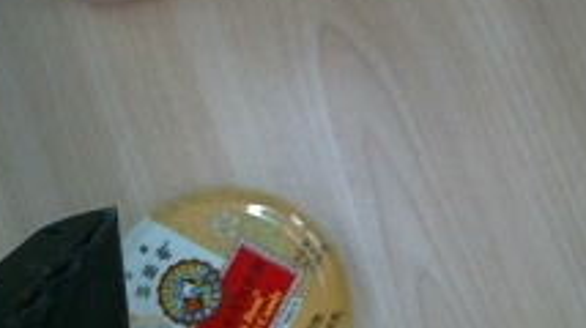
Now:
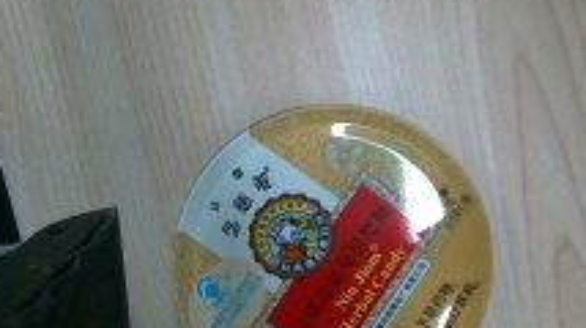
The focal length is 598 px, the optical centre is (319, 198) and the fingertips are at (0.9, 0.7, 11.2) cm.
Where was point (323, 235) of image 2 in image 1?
[215, 288]
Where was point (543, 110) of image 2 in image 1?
[391, 172]
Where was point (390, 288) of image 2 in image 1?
[272, 323]
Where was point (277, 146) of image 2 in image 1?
[172, 224]
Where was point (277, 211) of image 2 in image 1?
[178, 274]
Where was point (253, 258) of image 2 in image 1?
[162, 313]
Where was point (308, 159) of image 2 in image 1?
[197, 232]
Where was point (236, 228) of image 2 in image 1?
[147, 291]
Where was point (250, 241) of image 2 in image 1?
[159, 300]
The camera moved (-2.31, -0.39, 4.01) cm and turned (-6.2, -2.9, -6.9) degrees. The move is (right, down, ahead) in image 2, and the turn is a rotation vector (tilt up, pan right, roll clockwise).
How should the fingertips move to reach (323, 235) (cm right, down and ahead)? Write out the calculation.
In image 1: (215, 288)
Lens distortion: small
Corrected for the turn = (215, 288) rotated by (6.2, 2.9, 6.9) degrees = (241, 211)
Disparity in x = 241 - 323 = -82 px
Pixels from centre = 241 - 319 = -78 px
Depth = (focal length × move right - pixels from centre × move ahead) / disparity = (598 × (-2.31) - (-78) × 4.01) / (-82) = (-1381.38 - (-312.78)) / (-82) = -1068.6 / (-82) = 13.0 cm
Right of the camera = (x - centre x) × depth / focal length = (323 - 319) × 13.0 / 598 = 0.1 cm
Down from the camera = (y - centre y) × depth / focal length = (235 - 198) × 13.0 / 598 = 0.8 cm
Offset = (right, down, depth) - fingertips = (0.1, 0.8, 13.0) - (0.9, 0.7, 11.2) = (-0.8, 0.1, 1.8) cm
Would closing now pinch that exact spot? no
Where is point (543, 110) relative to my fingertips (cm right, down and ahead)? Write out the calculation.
In image 1: (391, 172)
Lens distortion: small
Corrected for the turn = (391, 172) rotated by (6.2, 2.9, 6.9) degrees = (429, 117)
Disparity in x = 429 - 543 = -114 px
Pixels from centre = 429 - 319 = 110 px
Depth = (focal length × move right - pixels from centre × move ahead) / disparity = (598 × (-2.31) - 110 × 4.01) / (-114) = (-1381.38 - 441.1) / (-114) = -1822.48 / (-114) = 16.0 cm
Right of the camera = (x - centre x) × depth / focal length = (543 - 319) × 16.0 / 598 = 6.0 cm
Down from the camera = (y - centre y) × depth / focal length = (110 - 198) × 16.0 / 598 = -2.4 cm
Offset = (right, down, depth) - fingertips = (6.0, -2.4, 16.0) - (0.9, 0.7, 11.2) = (5.1, -3.1, 4.8) cm
Would closing now pinch that exact spot? no
